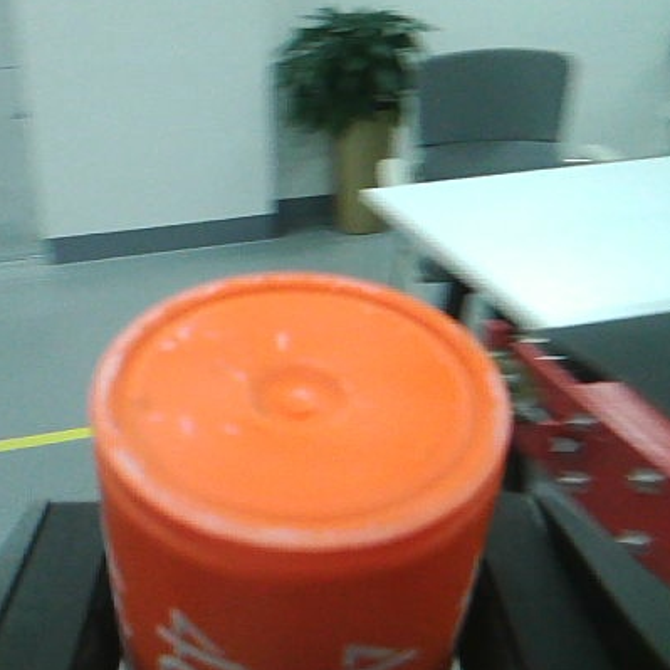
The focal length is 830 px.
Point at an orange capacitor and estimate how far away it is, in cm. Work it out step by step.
Location: (303, 429)
Edge pixels: (103, 515), (489, 515)
Size in the image = 489 − 103 = 386 px
Physical size ≈ 3.8 cm
Distance = focal length × physical size / size in the image = 830 × 3.8 / 386 = 8.2 cm
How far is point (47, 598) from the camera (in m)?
0.089
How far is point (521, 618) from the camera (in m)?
0.087
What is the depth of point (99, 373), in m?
0.090
